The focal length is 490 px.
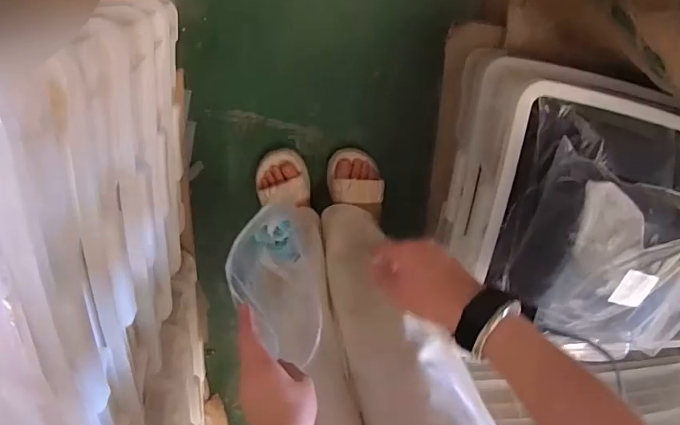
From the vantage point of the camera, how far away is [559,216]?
1.627 ft

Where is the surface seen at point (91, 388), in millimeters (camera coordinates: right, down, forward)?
(-173, 121, 298)

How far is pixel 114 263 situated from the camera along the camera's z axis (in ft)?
1.22

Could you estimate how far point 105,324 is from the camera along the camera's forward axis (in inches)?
14.41

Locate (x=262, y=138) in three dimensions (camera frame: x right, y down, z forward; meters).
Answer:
(-0.137, -0.133, 0.874)

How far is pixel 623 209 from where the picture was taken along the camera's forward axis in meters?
0.45

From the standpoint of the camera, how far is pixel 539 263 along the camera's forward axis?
52.7 centimetres

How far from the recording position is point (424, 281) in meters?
0.42

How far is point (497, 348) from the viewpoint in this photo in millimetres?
367

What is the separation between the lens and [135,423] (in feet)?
1.35

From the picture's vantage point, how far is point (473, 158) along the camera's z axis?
0.66m

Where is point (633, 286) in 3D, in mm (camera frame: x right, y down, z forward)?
(352, 75, 507)

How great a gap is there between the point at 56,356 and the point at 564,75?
2.028 ft
